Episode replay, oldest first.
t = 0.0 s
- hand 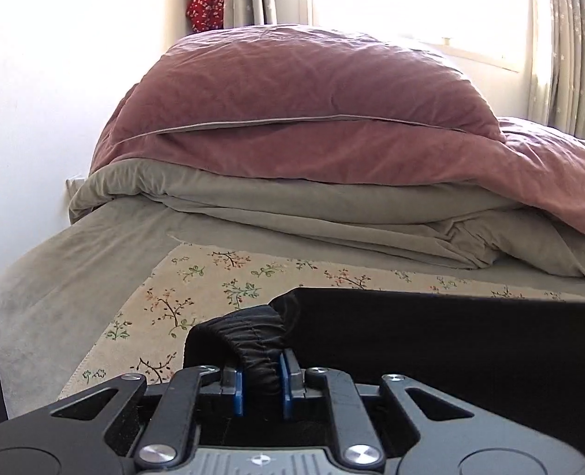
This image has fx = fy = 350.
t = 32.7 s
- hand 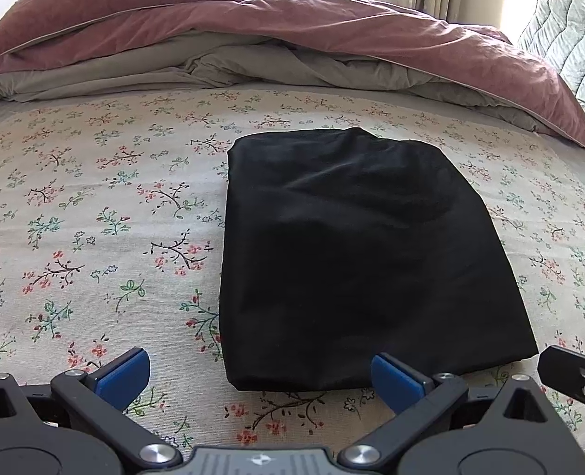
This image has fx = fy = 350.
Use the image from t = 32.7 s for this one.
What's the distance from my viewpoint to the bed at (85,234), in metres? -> 0.269 m.
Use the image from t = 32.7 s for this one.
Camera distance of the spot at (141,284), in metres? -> 0.233 m.
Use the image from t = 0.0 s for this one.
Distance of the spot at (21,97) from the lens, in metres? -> 0.826 m.
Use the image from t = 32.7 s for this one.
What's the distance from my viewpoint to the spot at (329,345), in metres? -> 0.187 m.
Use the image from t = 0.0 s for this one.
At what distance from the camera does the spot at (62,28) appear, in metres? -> 0.898 m.
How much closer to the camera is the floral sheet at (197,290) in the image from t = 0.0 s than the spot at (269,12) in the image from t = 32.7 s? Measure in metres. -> 0.181 m.
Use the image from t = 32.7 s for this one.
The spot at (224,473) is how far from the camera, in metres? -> 0.051 m.
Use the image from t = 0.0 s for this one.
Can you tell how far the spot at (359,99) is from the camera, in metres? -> 0.490 m.
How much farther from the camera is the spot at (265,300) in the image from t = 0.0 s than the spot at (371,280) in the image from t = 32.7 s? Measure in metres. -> 0.156 m.
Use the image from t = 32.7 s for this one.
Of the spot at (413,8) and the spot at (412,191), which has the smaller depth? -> The spot at (412,191).
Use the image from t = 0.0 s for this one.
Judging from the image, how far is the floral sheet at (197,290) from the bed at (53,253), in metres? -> 0.257 m.
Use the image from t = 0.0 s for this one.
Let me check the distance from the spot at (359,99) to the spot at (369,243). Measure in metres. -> 0.218 m.
